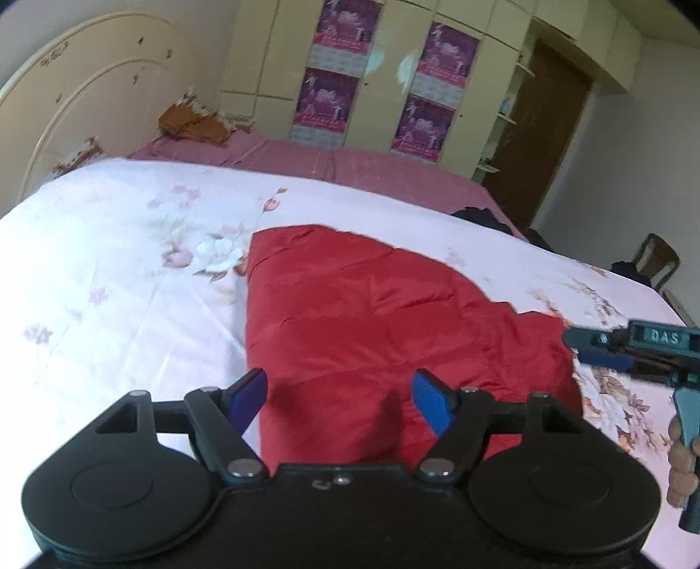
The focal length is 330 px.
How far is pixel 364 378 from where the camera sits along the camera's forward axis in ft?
0.599

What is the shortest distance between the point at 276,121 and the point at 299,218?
6.501 ft

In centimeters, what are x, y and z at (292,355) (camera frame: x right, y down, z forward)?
(-3.1, 3.5, 19.3)

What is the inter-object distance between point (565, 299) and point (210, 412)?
2.021 feet

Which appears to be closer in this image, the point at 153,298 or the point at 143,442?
the point at 143,442

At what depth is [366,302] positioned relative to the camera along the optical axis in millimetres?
237

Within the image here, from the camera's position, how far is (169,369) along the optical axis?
0.220 metres

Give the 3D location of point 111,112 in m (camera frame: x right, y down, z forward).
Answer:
(-0.796, -0.636, 0.771)

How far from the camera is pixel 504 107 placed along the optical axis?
2247mm

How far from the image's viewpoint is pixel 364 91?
6.299ft

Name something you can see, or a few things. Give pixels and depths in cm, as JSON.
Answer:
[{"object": "floral bedspread", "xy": [131, 263], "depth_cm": 28.9}]

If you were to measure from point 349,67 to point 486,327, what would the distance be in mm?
2221

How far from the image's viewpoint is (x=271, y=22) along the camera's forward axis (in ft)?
5.057

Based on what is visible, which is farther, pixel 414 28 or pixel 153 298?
pixel 414 28

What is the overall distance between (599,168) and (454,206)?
2194mm

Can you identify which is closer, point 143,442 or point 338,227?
point 143,442

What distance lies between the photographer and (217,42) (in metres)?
1.413

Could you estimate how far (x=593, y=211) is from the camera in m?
2.301
